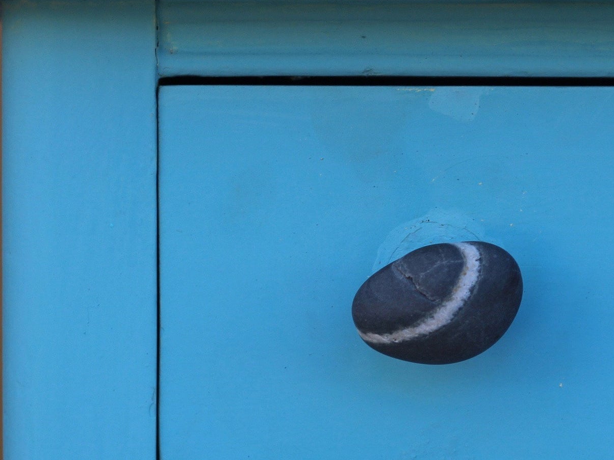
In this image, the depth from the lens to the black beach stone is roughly three hundred fifty-three millimetres.
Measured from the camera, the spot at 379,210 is three hundred eighty-one millimetres away.
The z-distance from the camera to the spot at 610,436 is three hundred eighty-nine millimetres.
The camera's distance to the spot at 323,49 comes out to three hundred seventy-eight millimetres.
